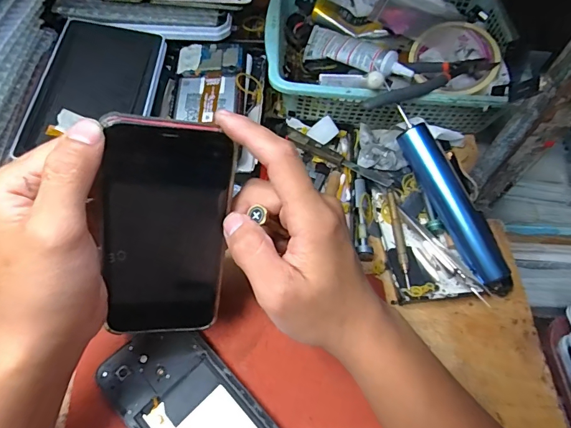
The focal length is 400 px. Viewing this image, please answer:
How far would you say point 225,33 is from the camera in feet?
1.430

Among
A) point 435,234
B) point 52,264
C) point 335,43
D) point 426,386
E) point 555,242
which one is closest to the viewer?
point 52,264

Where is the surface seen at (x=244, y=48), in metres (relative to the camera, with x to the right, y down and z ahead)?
(-0.045, -0.180, 0.432)

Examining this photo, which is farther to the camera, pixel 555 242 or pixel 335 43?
pixel 555 242

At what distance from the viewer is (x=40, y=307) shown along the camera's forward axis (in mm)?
190

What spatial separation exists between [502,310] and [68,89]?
1.474 feet

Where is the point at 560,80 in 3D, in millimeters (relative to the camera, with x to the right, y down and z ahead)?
(194, -94, 280)

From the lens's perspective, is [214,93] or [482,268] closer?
[482,268]

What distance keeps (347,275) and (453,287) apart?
0.564 ft

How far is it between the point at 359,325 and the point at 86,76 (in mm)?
349

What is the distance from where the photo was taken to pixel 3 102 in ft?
1.064

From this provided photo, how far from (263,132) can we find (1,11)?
0.925 feet

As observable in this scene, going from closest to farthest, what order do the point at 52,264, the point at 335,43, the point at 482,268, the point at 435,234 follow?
the point at 52,264 < the point at 482,268 < the point at 435,234 < the point at 335,43

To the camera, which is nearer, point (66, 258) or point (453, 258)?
point (66, 258)

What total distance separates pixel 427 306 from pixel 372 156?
0.155 meters

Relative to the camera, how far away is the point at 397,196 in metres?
0.400

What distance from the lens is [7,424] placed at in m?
0.202

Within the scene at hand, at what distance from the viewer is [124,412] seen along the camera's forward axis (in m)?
0.288

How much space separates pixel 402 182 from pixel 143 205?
0.269 metres

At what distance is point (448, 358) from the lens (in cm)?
33.3

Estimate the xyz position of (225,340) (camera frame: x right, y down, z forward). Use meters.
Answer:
(-0.050, 0.104, 0.326)

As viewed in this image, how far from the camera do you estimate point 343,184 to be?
0.400 meters

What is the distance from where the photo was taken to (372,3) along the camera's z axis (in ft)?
1.464
